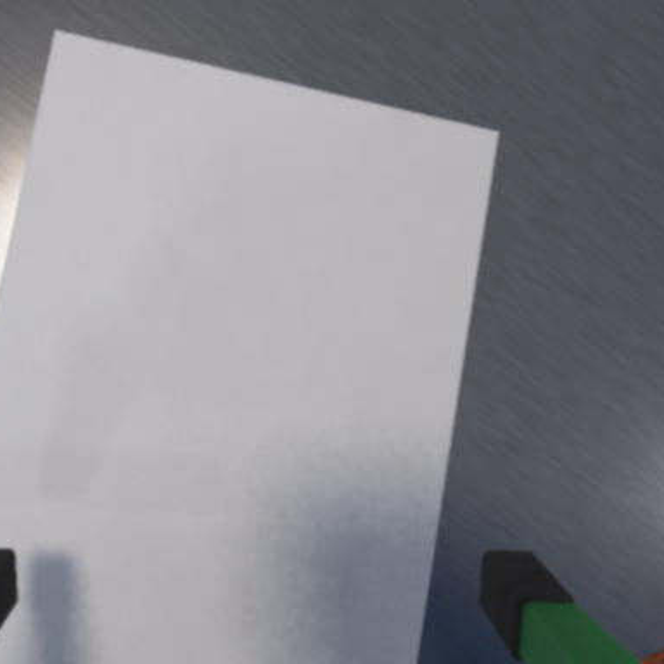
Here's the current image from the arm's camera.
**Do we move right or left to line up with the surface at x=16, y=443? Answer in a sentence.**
The lateral correction needed for the surface at x=16, y=443 is to the left.

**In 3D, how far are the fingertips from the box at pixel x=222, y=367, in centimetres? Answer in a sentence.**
The box at pixel x=222, y=367 lies roughly 4.6 cm from the fingertips.

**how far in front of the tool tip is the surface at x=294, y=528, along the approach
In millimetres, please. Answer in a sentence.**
Depth-wise, along the approach, the surface at x=294, y=528 lies in front of the fingers by 29 mm.

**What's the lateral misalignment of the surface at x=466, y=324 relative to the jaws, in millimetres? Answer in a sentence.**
The side offset from the fingertips to the surface at x=466, y=324 works out to 50 mm to the right.

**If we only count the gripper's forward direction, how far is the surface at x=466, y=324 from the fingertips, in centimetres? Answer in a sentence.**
The approach-axis offset between the TCP and the surface at x=466, y=324 is 4.3 cm.

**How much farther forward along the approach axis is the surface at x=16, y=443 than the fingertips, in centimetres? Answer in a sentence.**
The approach depth from the fingertips to the surface at x=16, y=443 is about 2.8 cm.

